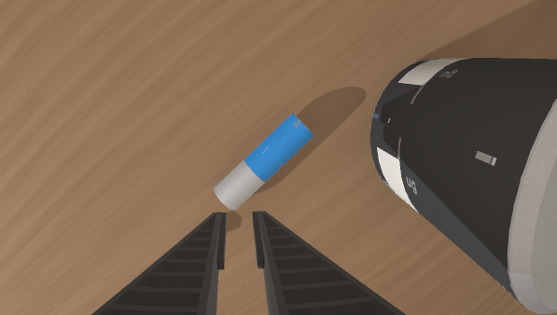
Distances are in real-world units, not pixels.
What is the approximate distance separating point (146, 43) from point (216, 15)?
3.5 centimetres

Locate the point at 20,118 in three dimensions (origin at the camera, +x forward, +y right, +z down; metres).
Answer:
(0.152, -0.131, -0.019)

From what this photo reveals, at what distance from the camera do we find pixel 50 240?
0.556ft

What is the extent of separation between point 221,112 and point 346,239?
9.1cm

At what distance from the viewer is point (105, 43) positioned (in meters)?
0.150

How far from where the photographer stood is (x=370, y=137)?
0.169 m

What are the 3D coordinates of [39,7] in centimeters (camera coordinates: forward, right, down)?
(14.1, -11.6, -7.4)

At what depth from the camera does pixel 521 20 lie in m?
0.169

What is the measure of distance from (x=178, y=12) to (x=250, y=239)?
0.378 feet

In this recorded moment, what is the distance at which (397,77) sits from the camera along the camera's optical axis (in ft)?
0.525

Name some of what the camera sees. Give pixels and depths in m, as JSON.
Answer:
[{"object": "battery", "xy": [263, 162], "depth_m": 0.157}, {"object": "can", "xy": [517, 167], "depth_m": 0.073}]

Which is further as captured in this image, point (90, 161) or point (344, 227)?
point (344, 227)

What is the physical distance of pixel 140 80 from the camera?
0.513 ft

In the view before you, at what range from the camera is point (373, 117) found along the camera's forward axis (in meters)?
0.166

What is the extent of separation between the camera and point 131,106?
15.9cm

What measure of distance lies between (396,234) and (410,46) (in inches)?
3.87
